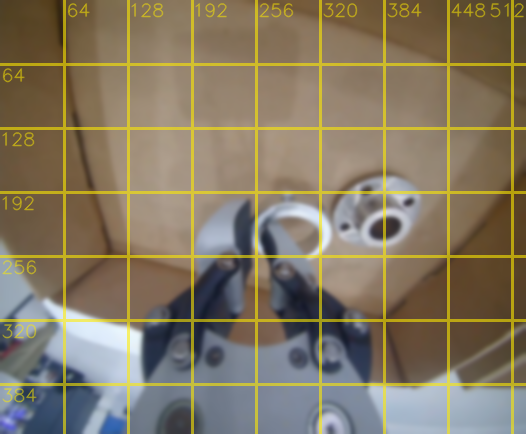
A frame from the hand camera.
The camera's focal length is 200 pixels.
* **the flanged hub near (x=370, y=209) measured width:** 57mm.
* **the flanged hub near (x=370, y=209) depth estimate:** 118mm.
